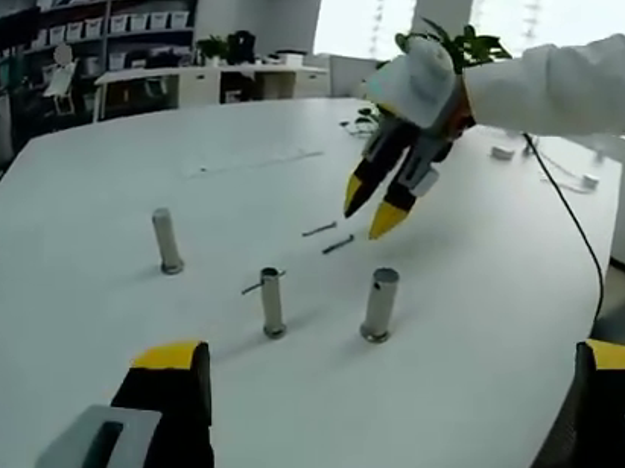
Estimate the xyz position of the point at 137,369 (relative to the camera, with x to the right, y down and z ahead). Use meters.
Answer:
(-0.056, 0.041, 0.082)

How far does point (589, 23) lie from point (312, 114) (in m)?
2.19

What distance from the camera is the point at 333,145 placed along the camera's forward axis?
0.72 metres

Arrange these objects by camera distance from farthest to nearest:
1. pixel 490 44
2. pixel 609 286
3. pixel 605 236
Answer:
pixel 609 286, pixel 490 44, pixel 605 236

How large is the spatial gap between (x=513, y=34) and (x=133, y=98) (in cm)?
481.0

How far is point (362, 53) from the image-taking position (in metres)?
3.28

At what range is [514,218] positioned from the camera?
1.541ft

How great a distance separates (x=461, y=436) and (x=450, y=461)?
2.2 centimetres

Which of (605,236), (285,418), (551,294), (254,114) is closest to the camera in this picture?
(285,418)

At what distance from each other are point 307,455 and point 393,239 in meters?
0.28

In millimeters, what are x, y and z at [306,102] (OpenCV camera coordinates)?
(-40, -514, 1201)

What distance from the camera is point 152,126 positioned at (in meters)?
0.79

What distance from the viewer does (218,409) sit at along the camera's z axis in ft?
0.65

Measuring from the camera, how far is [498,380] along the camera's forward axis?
21.3cm

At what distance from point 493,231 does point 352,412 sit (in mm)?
353

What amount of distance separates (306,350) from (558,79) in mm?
327

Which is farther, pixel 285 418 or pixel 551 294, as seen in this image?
pixel 551 294

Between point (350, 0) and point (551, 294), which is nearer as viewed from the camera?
point (551, 294)

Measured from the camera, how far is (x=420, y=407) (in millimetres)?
202

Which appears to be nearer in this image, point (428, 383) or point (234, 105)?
point (428, 383)

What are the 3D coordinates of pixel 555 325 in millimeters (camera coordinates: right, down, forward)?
(247, 105, 257)

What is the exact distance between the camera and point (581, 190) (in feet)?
2.08

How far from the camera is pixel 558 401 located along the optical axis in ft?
0.60
